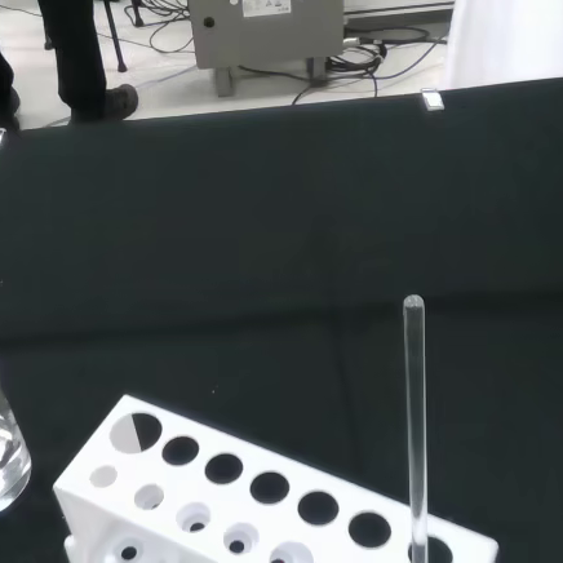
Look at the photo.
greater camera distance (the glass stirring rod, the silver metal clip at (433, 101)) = silver metal clip
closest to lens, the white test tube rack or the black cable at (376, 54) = white test tube rack
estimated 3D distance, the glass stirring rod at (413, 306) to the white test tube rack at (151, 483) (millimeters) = 208
